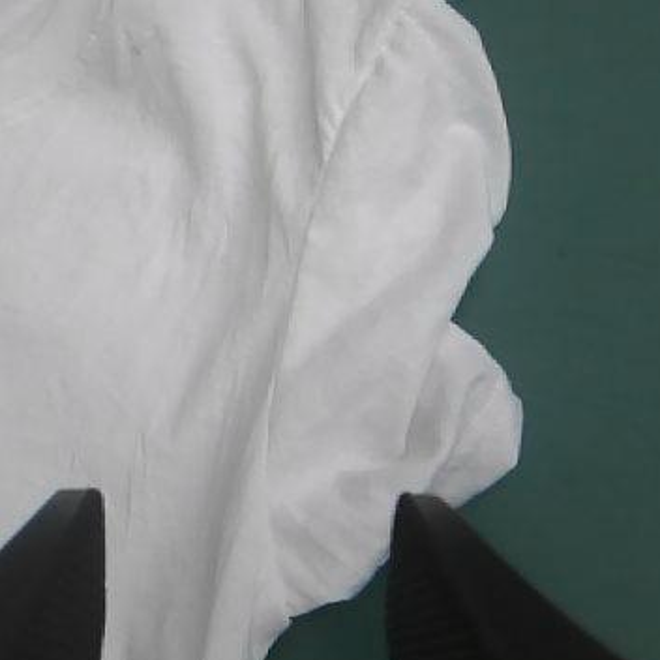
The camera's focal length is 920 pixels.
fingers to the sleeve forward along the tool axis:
16.8 centimetres
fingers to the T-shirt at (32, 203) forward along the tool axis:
23.0 centimetres
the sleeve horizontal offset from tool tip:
4.8 centimetres to the right
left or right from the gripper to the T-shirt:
Left
